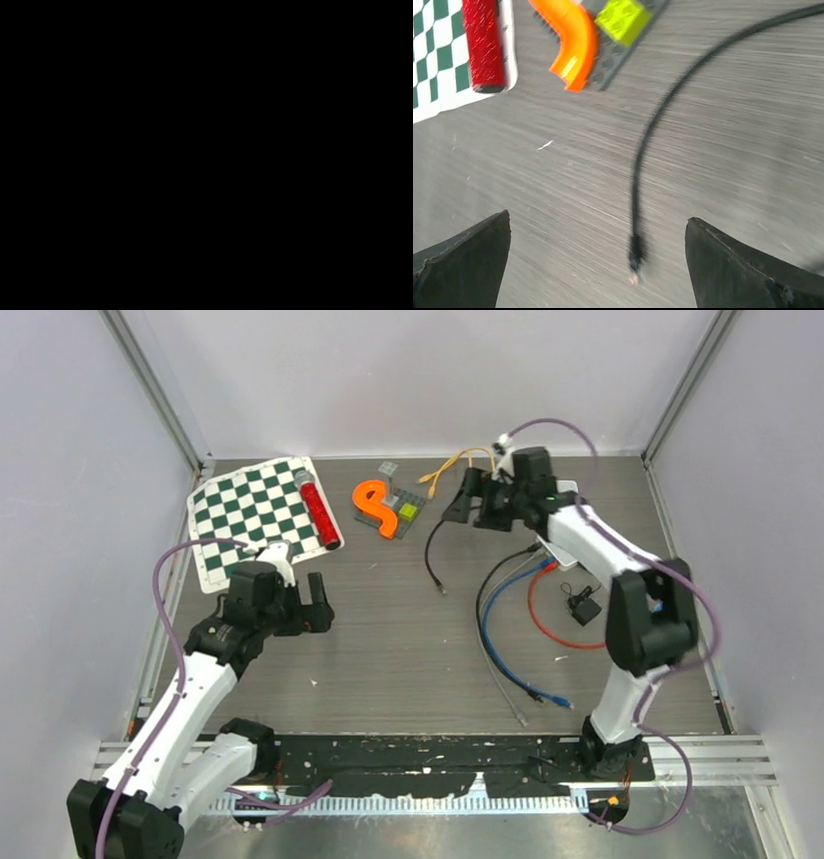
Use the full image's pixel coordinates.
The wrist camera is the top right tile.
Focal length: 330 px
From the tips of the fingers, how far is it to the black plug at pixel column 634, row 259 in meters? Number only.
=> 0.156
